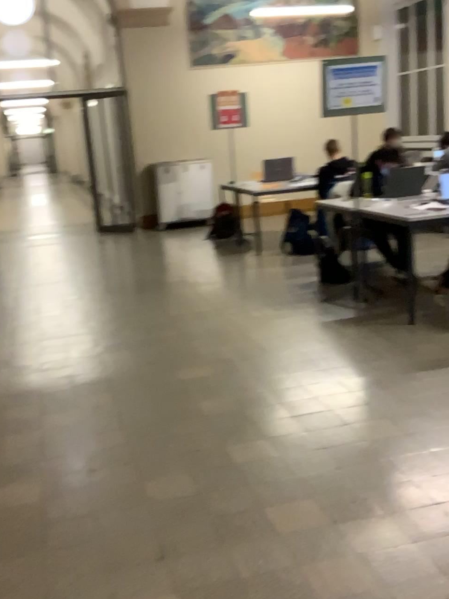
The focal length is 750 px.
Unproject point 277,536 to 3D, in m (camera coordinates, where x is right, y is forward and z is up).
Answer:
(0.18, 2.57, -0.82)

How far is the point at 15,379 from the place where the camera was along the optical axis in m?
4.53

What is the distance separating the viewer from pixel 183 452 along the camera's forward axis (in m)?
3.34

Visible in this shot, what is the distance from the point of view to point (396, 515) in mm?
2654

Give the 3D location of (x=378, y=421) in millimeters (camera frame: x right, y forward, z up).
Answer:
(719, 3506, -570)

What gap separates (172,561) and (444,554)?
88 cm

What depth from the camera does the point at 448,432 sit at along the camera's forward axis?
3.32 metres

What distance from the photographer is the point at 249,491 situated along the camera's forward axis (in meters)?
2.93

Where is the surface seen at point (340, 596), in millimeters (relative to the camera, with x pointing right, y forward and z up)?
(343, 2226, -881)

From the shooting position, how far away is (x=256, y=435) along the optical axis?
347cm

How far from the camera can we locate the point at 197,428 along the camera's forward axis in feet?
11.8

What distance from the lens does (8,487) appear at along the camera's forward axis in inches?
122

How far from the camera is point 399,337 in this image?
4768mm
